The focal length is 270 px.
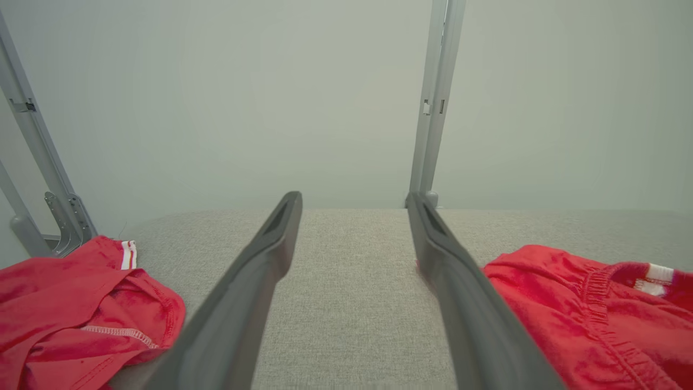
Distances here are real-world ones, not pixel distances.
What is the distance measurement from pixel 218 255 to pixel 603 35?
3.030 ft

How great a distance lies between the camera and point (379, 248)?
34.6 centimetres

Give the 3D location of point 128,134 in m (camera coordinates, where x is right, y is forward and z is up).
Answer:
(-0.563, 0.662, 0.134)

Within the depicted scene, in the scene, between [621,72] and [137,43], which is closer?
[137,43]

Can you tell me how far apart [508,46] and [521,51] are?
0.034 m

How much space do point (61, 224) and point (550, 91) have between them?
4.697ft

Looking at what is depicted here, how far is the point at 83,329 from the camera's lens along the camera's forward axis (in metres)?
0.211

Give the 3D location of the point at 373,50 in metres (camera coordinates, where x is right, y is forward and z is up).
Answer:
(0.059, 0.594, 0.308)

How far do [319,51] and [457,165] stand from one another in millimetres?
466

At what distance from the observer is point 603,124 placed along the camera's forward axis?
27.06 inches

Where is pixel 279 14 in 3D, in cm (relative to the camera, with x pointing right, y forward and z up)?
(-14.4, 55.7, 36.9)

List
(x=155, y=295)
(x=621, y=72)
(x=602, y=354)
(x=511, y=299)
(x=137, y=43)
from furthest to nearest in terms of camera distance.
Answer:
(x=621, y=72) > (x=137, y=43) > (x=155, y=295) > (x=511, y=299) > (x=602, y=354)

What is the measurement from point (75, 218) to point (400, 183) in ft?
3.195

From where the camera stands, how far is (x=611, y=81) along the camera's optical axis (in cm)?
63.8

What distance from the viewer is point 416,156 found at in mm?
714

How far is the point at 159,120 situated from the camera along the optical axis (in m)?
0.648

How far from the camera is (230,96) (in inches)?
24.75

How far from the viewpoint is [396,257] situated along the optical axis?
330 millimetres

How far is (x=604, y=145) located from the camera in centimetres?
71.3

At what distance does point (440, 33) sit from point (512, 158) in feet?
1.293

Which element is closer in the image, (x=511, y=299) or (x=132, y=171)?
(x=511, y=299)

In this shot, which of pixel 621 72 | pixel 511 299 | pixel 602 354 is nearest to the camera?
pixel 602 354

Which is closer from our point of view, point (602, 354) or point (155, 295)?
point (602, 354)
